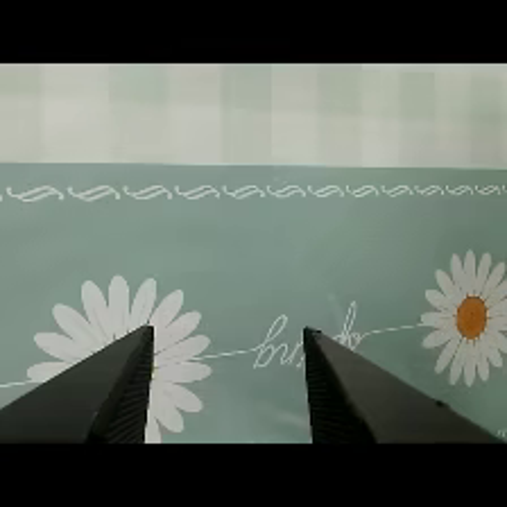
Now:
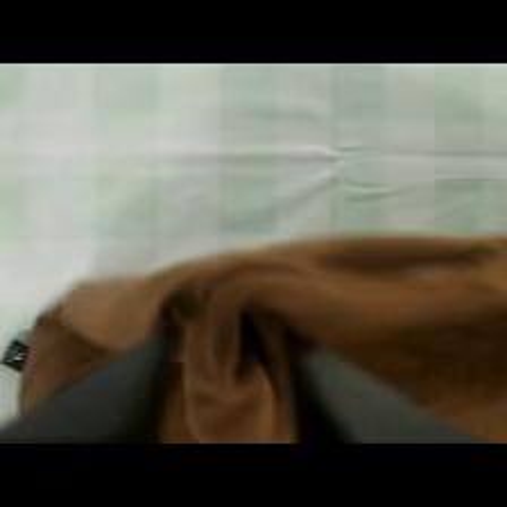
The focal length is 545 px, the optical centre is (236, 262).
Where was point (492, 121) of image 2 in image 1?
out of view
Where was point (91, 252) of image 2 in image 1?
out of view
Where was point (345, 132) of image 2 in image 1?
out of view
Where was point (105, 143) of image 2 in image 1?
out of view
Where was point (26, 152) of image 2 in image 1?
out of view
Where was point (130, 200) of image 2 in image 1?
out of view
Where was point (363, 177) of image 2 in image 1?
out of view
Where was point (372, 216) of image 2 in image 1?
out of view
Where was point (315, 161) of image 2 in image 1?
out of view
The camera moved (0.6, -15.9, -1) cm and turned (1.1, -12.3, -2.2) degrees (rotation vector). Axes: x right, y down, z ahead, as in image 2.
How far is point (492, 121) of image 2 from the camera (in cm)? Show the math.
Same point in image 1: out of view, so can't triangulate
Depth by eye ≈ 39.2 cm
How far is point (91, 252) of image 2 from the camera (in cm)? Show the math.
Same point in image 1: out of view, so can't triangulate
Depth by eye ≈ 33.3 cm
